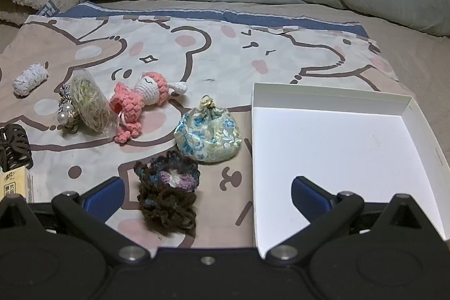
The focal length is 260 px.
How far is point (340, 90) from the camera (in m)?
0.384
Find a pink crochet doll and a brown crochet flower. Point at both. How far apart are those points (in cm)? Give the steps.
Pink crochet doll: pixel (138, 106), depth ≈ 36.2 cm
Brown crochet flower: pixel (166, 192), depth ≈ 26.2 cm
Gap in the image plane ≈ 11.0 cm
Depth gap = 36.2 - 26.2 = 10.0 cm
Total distance = √(gap in the image plane² + depth gap²) = √(11.0² + 10.0²) = 14.9 cm
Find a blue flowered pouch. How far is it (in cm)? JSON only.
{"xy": [208, 137], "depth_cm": 34.1}
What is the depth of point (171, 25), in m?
0.568
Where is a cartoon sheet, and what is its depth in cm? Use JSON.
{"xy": [204, 46], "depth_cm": 52.3}
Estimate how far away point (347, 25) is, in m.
0.634
